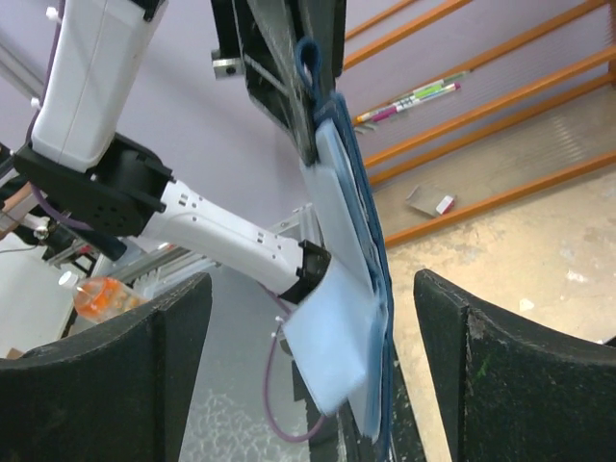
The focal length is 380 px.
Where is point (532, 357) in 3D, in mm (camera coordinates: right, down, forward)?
(40, 22, 68)

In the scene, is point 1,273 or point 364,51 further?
point 1,273

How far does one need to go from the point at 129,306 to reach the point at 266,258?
0.457 metres

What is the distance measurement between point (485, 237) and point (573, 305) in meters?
0.153

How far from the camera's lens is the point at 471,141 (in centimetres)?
69.6

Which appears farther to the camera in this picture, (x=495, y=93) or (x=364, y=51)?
(x=495, y=93)

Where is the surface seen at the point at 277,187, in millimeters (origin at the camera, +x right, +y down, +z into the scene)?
(-77, -102, 790)

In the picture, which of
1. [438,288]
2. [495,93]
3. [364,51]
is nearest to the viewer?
[438,288]

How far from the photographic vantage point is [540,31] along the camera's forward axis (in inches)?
22.09

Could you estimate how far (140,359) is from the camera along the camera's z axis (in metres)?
0.089

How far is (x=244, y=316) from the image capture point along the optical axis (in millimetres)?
719

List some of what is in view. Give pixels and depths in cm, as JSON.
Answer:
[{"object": "holder", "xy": [371, 241], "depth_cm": 14.5}]

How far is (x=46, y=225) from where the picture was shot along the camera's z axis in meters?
1.412

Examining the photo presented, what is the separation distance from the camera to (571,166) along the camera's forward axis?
541 mm

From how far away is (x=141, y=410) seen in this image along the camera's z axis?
0.292 feet

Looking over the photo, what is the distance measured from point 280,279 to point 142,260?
28.67 inches

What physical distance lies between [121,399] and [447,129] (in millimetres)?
533

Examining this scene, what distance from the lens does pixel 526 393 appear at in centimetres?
7.1
